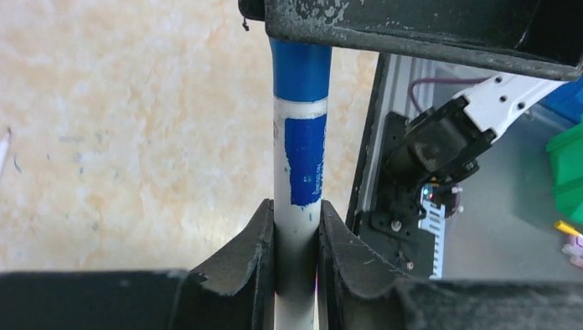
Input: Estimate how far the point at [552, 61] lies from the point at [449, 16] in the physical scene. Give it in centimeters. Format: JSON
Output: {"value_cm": 2.9}
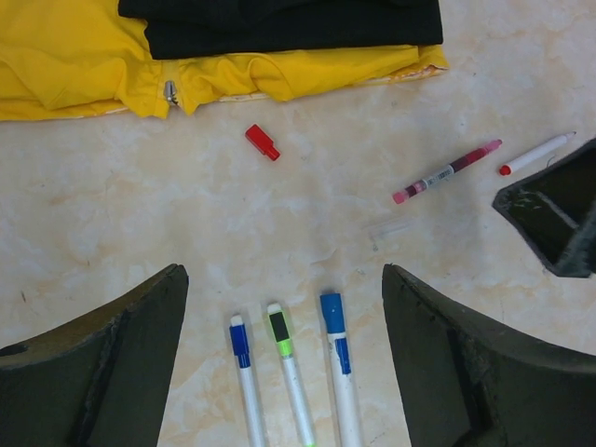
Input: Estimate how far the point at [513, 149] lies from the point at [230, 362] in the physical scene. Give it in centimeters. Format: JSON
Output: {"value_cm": 31.6}
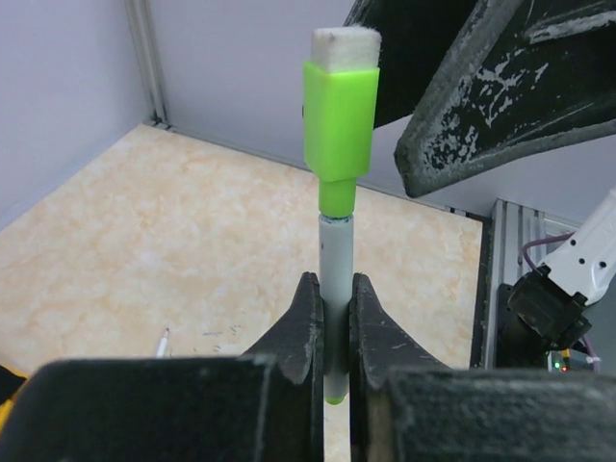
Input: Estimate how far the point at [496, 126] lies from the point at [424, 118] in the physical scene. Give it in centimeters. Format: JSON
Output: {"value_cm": 1.9}
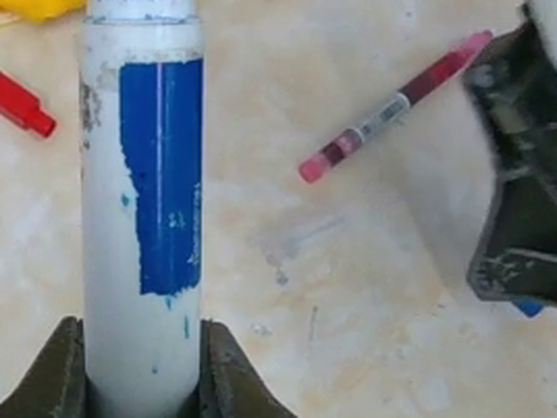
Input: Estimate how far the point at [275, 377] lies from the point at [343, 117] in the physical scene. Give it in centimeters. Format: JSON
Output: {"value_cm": 12.1}
